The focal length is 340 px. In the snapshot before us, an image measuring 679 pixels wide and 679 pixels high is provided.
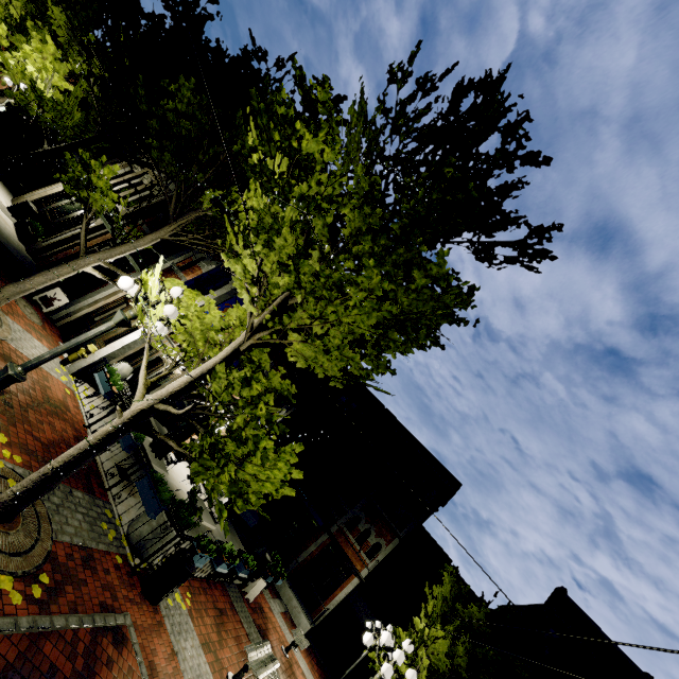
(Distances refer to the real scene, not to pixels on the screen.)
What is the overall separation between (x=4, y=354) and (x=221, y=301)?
567 centimetres

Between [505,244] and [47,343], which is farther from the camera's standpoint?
[47,343]

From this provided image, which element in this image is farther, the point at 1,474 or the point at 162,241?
the point at 162,241

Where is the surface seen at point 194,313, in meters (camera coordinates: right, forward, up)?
(-2.61, 6.11, 0.47)

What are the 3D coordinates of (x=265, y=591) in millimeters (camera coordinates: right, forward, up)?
(-3404, 15672, -11631)

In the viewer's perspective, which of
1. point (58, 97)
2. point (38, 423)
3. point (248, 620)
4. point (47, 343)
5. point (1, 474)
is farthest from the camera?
point (58, 97)

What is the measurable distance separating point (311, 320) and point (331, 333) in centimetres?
34

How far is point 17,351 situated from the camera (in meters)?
8.02

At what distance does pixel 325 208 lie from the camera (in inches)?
191

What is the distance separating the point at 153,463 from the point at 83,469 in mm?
1658

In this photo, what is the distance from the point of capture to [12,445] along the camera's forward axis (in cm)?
587

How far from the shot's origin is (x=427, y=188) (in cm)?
539

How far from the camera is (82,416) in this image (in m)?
9.09

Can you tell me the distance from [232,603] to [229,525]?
6430 millimetres

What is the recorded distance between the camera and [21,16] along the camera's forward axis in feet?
49.8

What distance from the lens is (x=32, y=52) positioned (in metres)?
13.9

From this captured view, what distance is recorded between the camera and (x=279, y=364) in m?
16.4

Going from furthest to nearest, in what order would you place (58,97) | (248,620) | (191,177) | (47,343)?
(58,97)
(248,620)
(47,343)
(191,177)

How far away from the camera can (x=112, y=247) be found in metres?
8.63

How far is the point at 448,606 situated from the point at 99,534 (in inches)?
611

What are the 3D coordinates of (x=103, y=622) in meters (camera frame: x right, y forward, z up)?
(-3.66, 5.27, -4.39)

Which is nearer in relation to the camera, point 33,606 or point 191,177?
point 33,606

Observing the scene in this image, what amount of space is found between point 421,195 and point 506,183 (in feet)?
8.21
